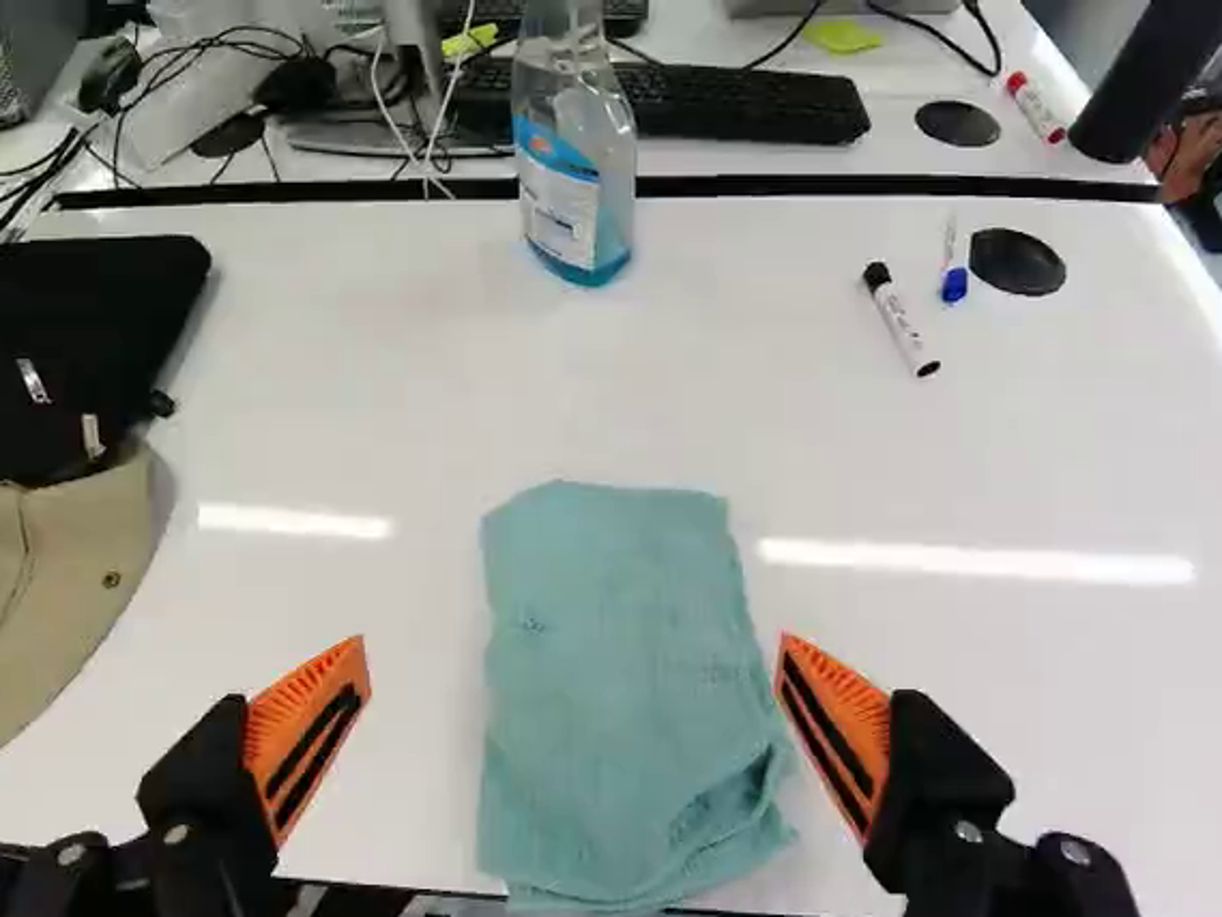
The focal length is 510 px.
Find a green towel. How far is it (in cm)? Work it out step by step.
Pixel: (623, 688)
Edge pixels: (635, 488), (635, 911)
Apparent size = 911 - 488 = 423 px
Physical size ~ 23.2 cm
Distance = focal length * physical size / apparent size = 510 * 23.2 / 423 = 28.0 cm
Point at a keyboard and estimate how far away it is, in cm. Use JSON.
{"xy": [739, 102], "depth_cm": 52.7}
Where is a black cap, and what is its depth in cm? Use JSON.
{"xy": [879, 278], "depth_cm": 43.9}
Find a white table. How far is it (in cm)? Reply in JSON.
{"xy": [329, 385], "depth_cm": 42.6}
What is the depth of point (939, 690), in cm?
30.4
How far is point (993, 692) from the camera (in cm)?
30.2
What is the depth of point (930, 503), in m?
0.36
